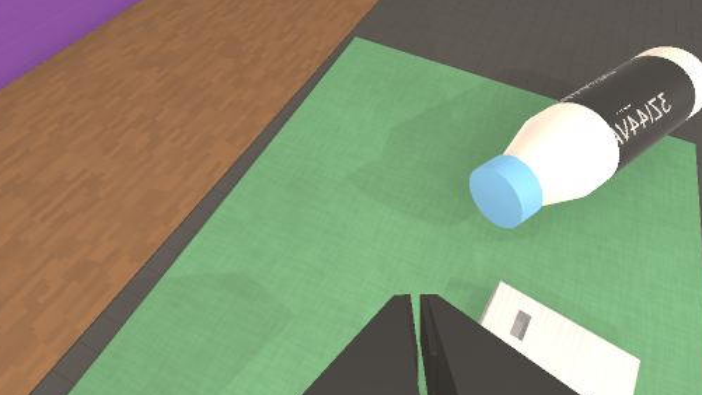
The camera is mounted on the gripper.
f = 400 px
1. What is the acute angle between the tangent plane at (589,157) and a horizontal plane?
43 degrees.
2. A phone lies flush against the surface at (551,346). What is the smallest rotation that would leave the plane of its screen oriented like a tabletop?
0 degrees.
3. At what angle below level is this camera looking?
57 degrees.
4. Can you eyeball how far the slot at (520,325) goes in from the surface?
1 centimeter.
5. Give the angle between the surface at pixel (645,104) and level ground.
23 degrees.
